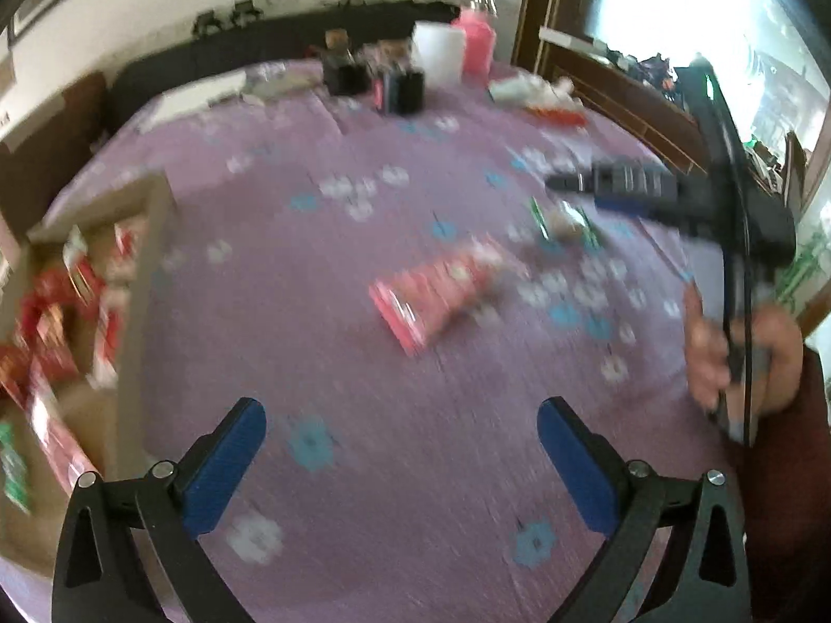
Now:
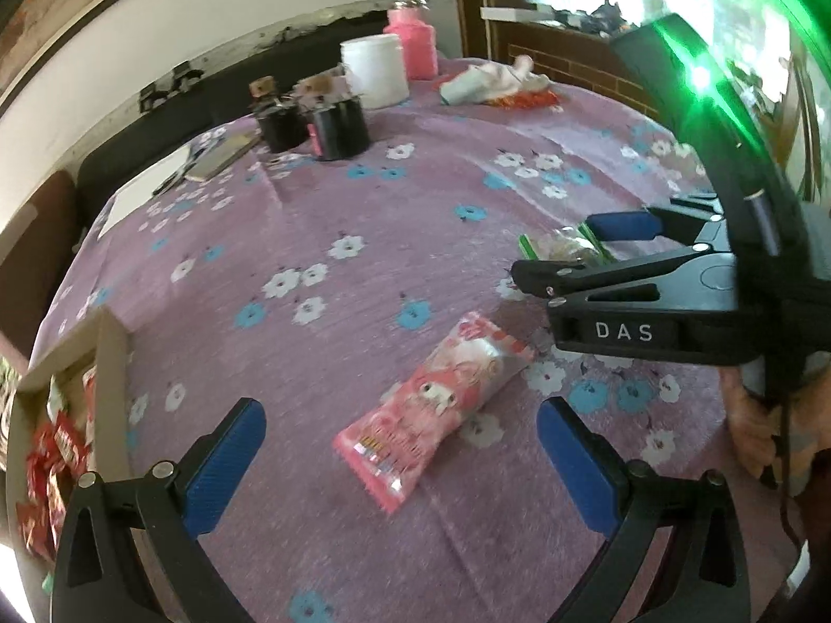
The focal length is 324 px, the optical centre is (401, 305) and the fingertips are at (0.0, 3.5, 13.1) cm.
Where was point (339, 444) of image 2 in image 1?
[376, 295]
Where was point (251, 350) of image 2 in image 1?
[302, 228]
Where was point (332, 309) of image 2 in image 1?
[378, 213]
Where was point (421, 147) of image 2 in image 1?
[463, 124]
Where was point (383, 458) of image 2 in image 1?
[411, 307]
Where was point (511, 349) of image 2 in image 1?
[513, 265]
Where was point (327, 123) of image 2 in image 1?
[392, 85]
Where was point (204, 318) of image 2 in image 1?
[257, 199]
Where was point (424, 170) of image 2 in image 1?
[463, 141]
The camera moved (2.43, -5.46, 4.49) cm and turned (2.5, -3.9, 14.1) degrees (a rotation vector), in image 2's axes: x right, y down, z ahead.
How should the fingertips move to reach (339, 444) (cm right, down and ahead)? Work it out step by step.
Same point in image 1: (376, 295)
Lens distortion: too large to triangulate
Depth by eye ≈ 12.5 cm
Right of the camera ≈ -2.6 cm
Down from the camera ≈ 5.8 cm
Offset = (right, down, depth) - fingertips = (-2.6, 5.8, 12.5) - (0.0, 3.5, 13.1) = (-2.6, 2.3, -0.6) cm
Would the fingertips close on that exact spot? no
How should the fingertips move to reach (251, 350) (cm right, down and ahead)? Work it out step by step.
Same point in image 1: (302, 228)
Lens distortion: too large to triangulate
Depth by eye ≈ 17.3 cm
Right of the camera ≈ -8.7 cm
Down from the camera ≈ 2.6 cm
Offset = (right, down, depth) - fingertips = (-8.7, 2.6, 17.3) - (0.0, 3.5, 13.1) = (-8.7, -0.9, 4.2) cm
Would the fingertips close on that exact spot? no
